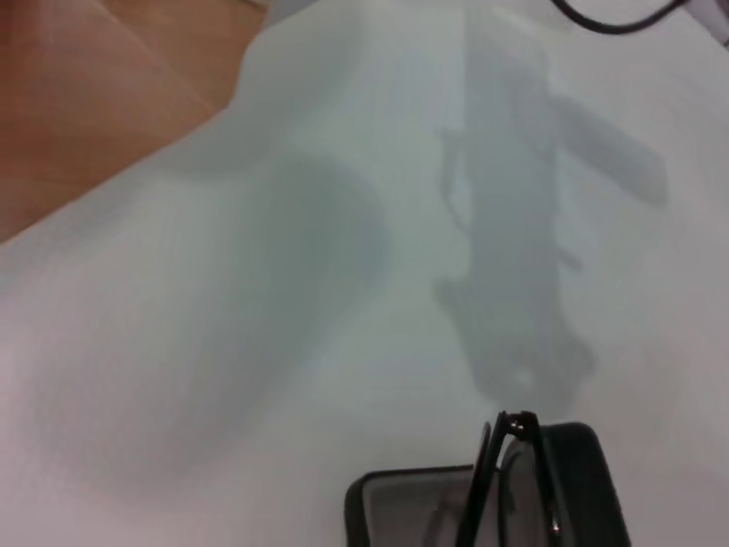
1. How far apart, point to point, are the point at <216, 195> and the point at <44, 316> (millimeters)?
87 mm
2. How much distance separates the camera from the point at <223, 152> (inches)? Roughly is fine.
12 in
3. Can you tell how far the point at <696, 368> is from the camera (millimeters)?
408 mm
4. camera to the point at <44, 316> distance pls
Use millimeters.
244 mm
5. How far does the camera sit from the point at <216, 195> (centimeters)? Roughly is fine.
30 cm
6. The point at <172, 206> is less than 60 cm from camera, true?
Yep
